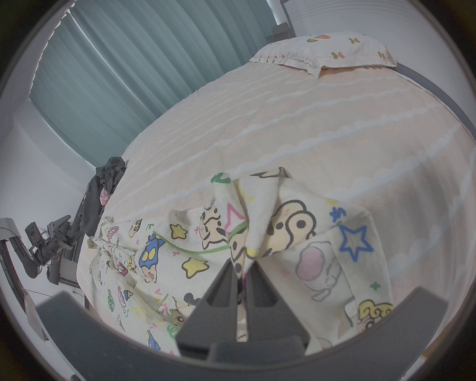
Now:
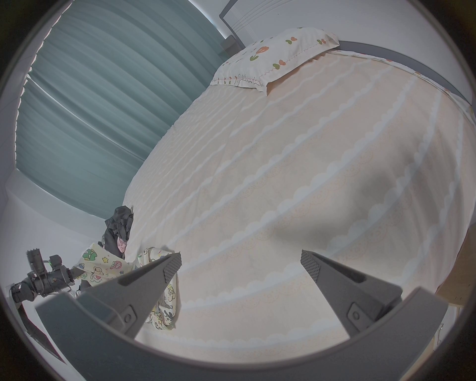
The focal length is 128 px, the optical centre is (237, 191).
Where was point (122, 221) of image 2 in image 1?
[113, 172]
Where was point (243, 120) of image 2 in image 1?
[286, 92]
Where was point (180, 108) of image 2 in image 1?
[209, 78]
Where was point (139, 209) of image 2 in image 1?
[134, 164]
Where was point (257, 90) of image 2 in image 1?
[307, 71]
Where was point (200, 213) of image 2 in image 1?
[202, 177]
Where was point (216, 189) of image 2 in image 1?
[234, 153]
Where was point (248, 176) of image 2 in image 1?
[286, 146]
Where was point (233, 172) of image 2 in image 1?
[263, 137]
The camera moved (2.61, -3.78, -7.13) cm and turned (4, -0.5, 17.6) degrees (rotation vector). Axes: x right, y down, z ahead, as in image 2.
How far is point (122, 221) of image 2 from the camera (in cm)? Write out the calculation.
In image 1: (113, 172)
Lens distortion: too large to triangulate
Estimated depth ≈ 59.0 cm
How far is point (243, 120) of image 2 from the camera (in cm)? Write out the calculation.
In image 1: (286, 92)
Lens distortion: too large to triangulate
Estimated depth ≈ 31.8 cm
